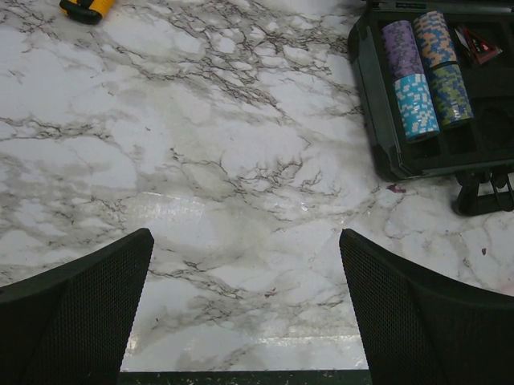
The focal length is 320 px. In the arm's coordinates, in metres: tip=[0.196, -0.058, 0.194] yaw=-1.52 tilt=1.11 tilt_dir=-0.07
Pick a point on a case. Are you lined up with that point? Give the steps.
Case: pixel (475, 151)
Where the gripper would land, going straight down: (211, 252)
Gap right in the image ≈ 0.298 m
Gap up in the image ≈ 0.116 m
Image right, in the arm's axes = (cos(yaw), sin(yaw)) = (cos(-1.52), sin(-1.52)) = (0.051, -0.999)
Image up, in the arm's axes = (-sin(yaw), cos(yaw)) = (0.999, 0.051)
Move = gap right × image right + gap up × image up = 0.298 × (0.051, -0.999) + 0.116 × (0.999, 0.051) = (0.131, -0.292) m
Target = tip + move = (0.196, -0.058) + (0.131, -0.292) = (0.327, -0.350) m
Distance to move = √(0.131² + (-0.292)²) = 0.320 m
Lined up (within 0.02 m)? 0.320 ≥ 0.02, so no
